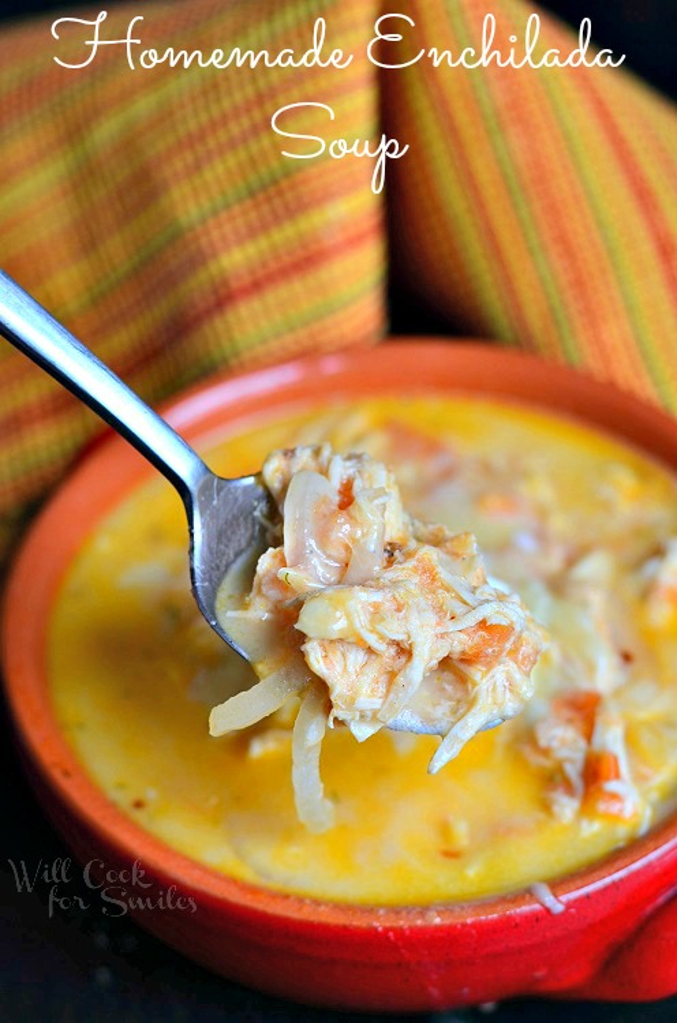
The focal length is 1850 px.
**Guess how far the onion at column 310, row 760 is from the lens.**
12.6 inches

